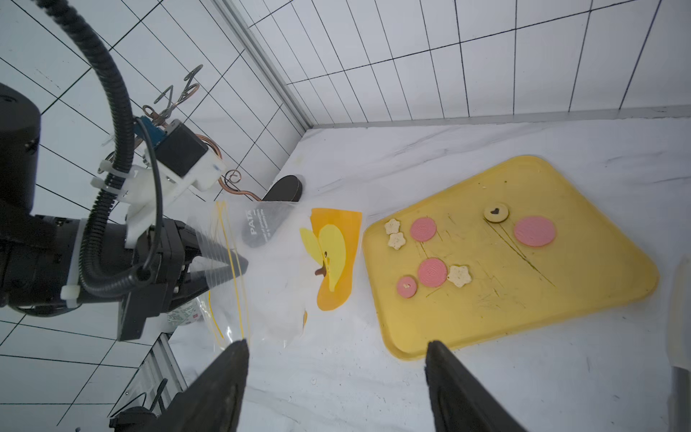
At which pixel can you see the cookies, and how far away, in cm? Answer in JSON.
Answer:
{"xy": [433, 272], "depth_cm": 36.8}

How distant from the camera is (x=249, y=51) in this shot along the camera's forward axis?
0.665 m

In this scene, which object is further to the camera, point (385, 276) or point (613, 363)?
point (385, 276)

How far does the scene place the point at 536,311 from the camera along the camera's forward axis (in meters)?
0.287

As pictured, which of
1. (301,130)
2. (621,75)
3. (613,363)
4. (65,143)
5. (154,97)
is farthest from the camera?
(301,130)

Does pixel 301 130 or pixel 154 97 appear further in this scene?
pixel 301 130

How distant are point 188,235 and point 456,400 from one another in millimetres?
223

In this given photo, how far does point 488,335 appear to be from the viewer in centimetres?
29.9

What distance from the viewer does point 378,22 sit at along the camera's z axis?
1.498 feet

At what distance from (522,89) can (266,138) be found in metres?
0.627

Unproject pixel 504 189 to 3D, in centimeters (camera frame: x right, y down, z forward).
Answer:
(26.5, -3.9, 38.1)

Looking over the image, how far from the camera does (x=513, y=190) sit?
1.224ft

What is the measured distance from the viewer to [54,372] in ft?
1.639

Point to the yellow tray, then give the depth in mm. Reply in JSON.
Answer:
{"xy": [524, 299], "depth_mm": 299}

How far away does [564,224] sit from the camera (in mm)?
317

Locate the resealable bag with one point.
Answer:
[333, 262]

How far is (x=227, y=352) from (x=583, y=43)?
1.712 ft

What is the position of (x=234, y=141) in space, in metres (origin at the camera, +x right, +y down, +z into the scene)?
(-0.285, -0.195, 0.677)

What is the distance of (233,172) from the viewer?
0.682 m

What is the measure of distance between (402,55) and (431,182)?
0.242 metres
